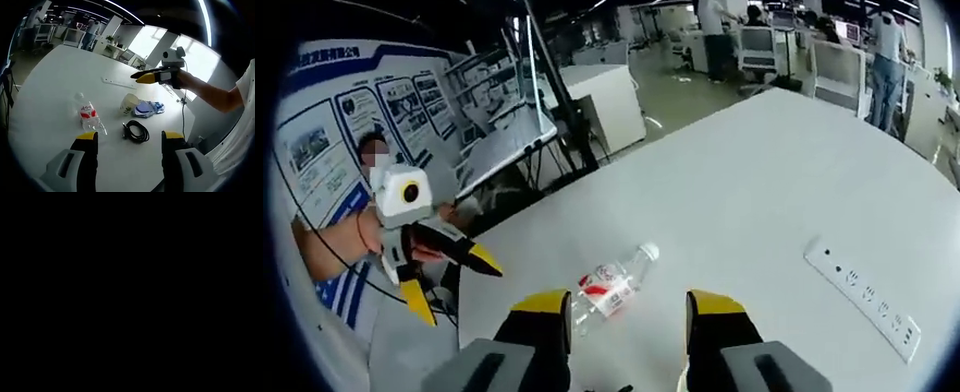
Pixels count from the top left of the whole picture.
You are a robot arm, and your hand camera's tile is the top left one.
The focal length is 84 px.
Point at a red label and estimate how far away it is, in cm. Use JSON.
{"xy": [88, 116], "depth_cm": 20.2}
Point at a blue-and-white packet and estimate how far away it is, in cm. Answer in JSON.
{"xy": [148, 108], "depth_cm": 50.6}
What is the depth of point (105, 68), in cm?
64.4
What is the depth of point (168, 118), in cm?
58.8
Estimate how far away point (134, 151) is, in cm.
24.4
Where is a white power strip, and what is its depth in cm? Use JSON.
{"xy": [118, 82], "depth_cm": 58.9}
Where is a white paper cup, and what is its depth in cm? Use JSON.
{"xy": [129, 103], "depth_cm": 32.9}
